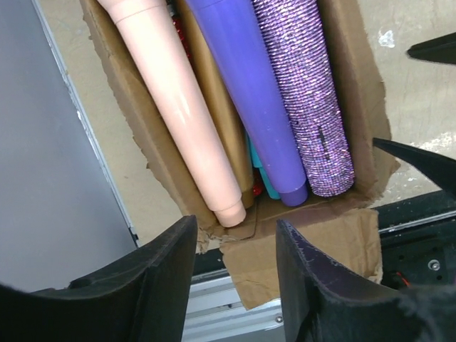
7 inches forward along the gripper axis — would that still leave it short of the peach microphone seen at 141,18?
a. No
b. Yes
a.
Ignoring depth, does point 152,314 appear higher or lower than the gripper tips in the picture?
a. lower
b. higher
a.
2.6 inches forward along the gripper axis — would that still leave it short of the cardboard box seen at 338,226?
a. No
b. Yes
a.
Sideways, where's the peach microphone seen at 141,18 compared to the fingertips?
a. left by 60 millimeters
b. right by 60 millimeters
a.
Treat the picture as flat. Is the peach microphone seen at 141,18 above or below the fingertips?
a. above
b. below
a.
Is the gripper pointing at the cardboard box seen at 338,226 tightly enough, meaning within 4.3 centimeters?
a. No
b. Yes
a.
